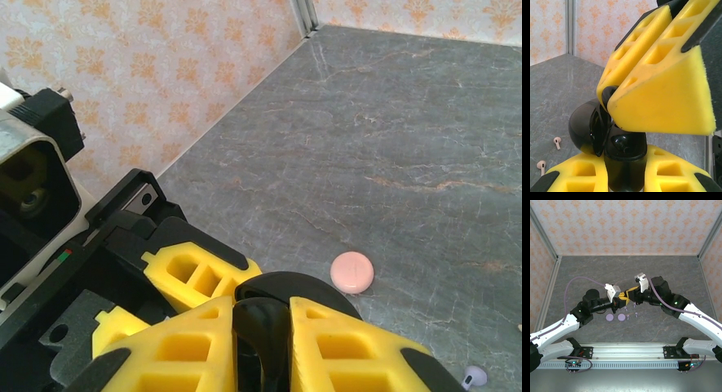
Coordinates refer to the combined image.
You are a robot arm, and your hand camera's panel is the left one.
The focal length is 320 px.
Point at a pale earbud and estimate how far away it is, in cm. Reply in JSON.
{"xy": [474, 376], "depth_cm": 27.8}
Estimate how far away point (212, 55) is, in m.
0.70
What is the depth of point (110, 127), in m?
0.64
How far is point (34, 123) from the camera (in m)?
0.09
